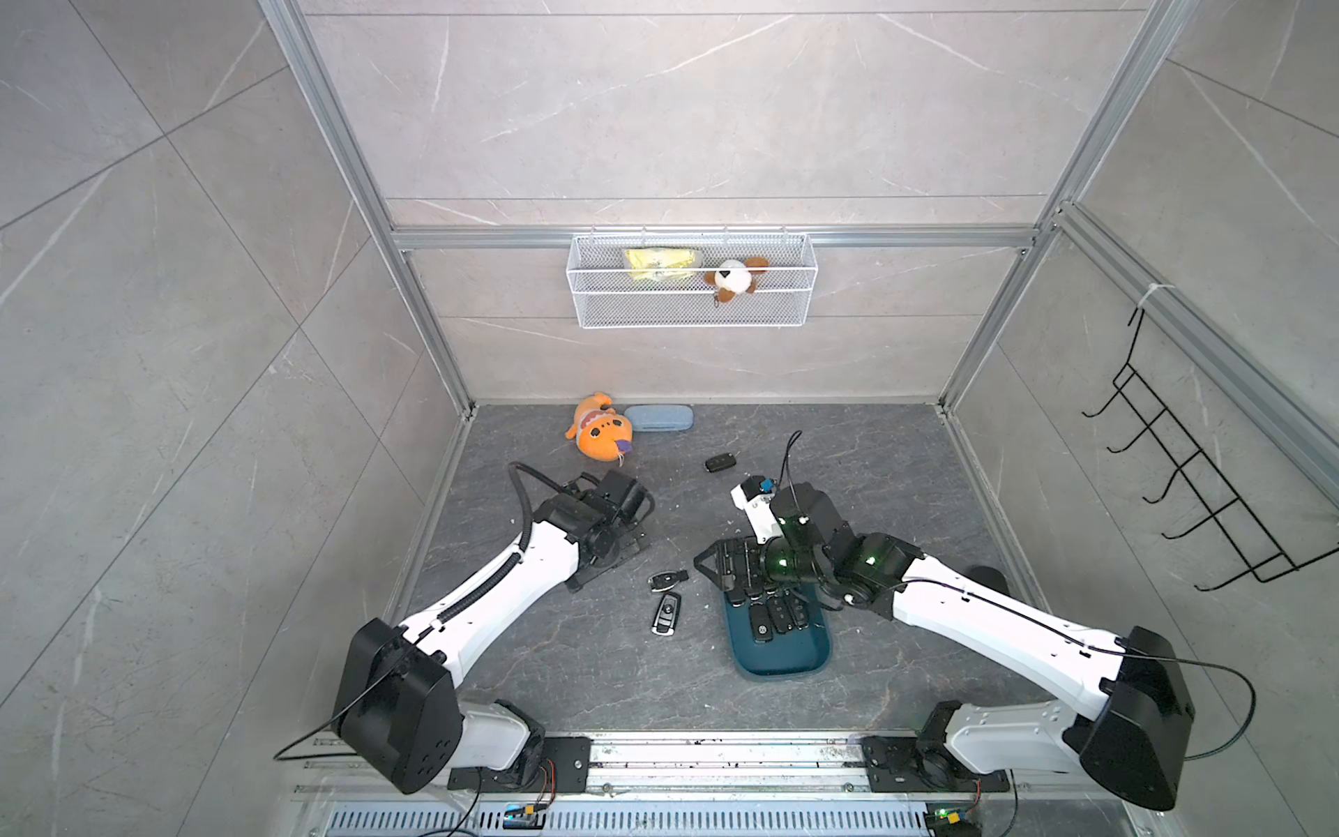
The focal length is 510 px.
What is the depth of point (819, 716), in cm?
79.6
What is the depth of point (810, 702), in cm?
81.0
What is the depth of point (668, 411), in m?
1.175
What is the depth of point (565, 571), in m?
0.552
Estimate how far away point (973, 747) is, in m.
0.602
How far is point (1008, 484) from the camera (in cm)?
109.8
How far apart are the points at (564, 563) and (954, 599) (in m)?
0.398
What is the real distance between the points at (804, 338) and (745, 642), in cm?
65.7
